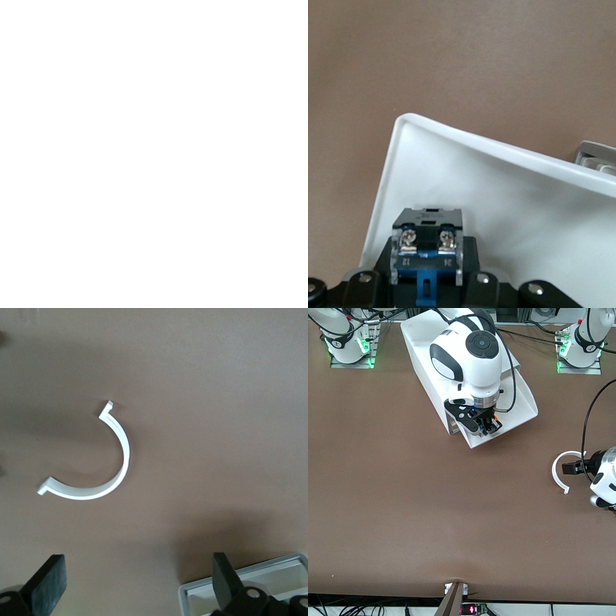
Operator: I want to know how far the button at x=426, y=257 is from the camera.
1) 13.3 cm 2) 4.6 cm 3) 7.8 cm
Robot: 1)
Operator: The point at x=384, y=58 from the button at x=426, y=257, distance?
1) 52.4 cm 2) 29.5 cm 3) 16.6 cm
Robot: 2)
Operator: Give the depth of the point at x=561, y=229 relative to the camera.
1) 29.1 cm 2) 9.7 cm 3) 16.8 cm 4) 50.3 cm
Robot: 3)
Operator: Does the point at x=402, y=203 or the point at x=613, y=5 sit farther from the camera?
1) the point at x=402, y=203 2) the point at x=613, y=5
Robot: 2)
